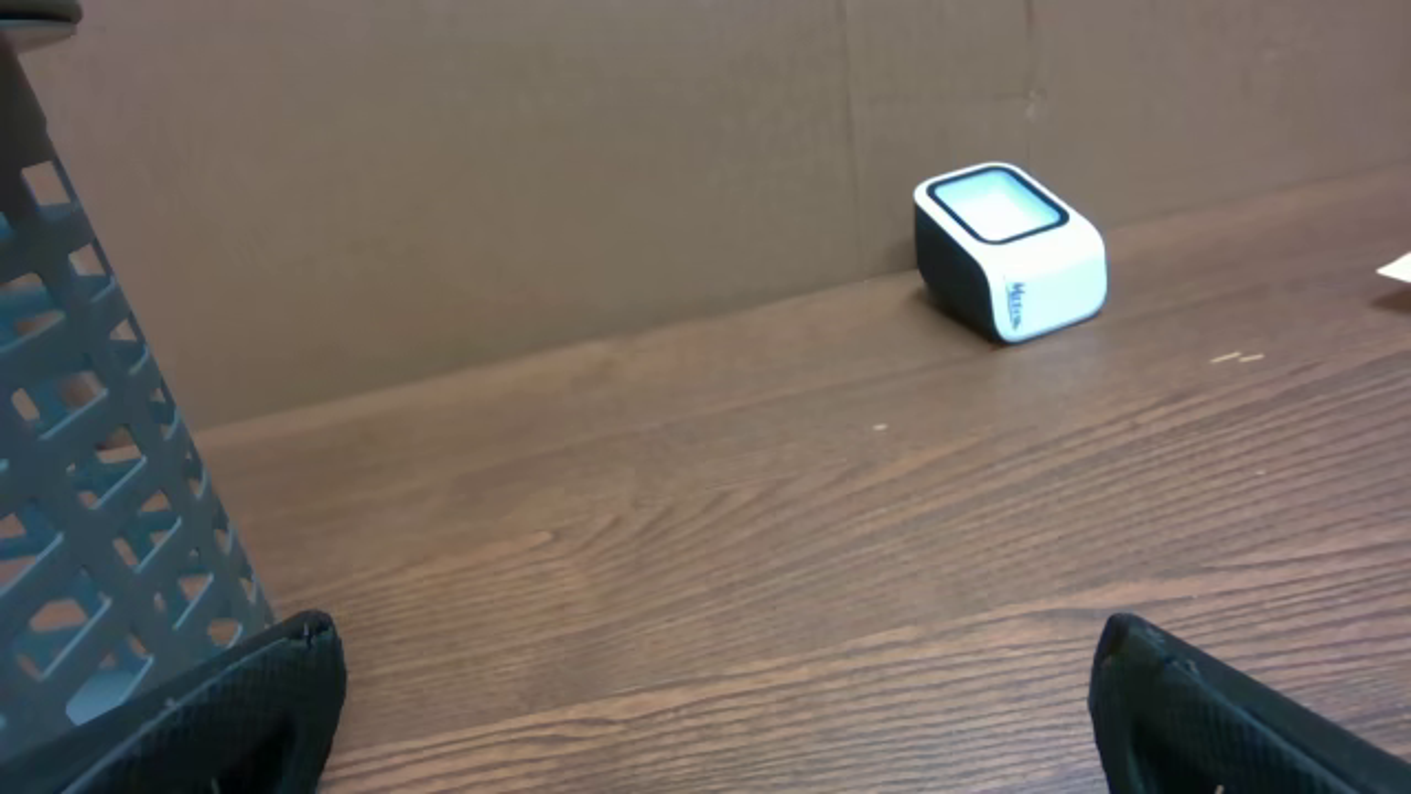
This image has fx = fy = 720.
How wide is the white barcode scanner where the fingers would close on it in cm? Number only.
=> 11.6
From the camera, how far is the white barcode scanner in cm? Number only.
=> 46.1
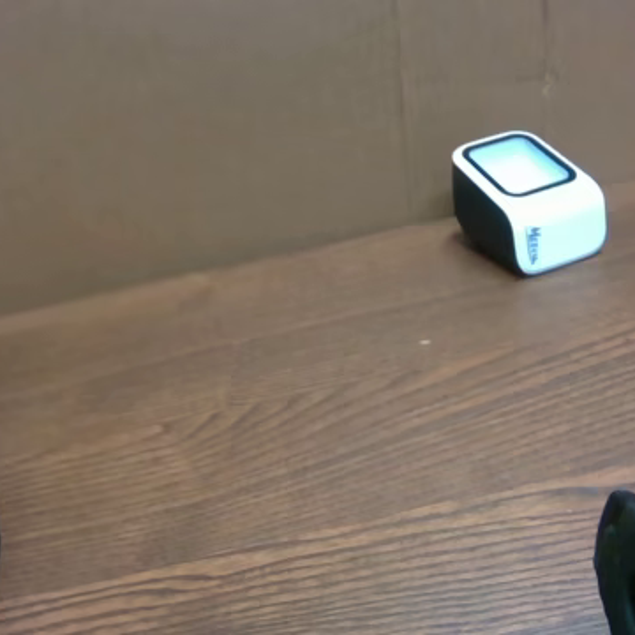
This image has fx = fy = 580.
From the camera, how far is the white barcode scanner in cm? Number only.
=> 46.5
